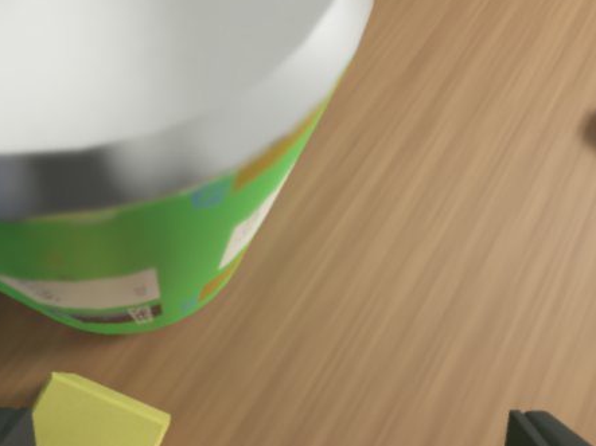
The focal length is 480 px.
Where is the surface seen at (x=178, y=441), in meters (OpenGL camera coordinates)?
(-0.033, -0.060, -0.131)

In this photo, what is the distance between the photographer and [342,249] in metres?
0.160

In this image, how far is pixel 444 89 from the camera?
0.627 ft

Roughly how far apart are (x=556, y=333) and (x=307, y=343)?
8.8 centimetres

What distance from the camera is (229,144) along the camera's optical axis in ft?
0.142

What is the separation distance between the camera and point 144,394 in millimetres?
132

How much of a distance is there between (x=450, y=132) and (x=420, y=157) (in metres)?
0.018

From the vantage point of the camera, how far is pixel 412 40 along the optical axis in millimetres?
195

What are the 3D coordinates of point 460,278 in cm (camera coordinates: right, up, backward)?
(5.5, -1.9, -16.7)

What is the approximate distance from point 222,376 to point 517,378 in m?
0.096

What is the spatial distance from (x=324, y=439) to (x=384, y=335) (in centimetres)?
3.6

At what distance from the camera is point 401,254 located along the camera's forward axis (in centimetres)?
16.5

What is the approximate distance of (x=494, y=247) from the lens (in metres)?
0.174

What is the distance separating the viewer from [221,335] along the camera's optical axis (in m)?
0.142
